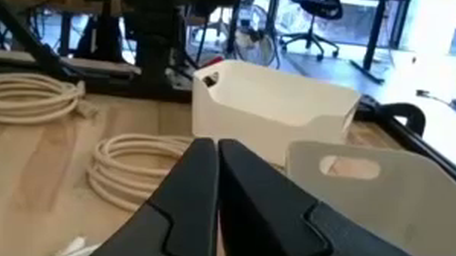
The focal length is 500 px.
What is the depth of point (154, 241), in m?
0.065
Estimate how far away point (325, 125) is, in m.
0.555
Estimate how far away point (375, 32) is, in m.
4.204
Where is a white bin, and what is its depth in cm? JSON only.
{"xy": [255, 93], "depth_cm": 72.3}
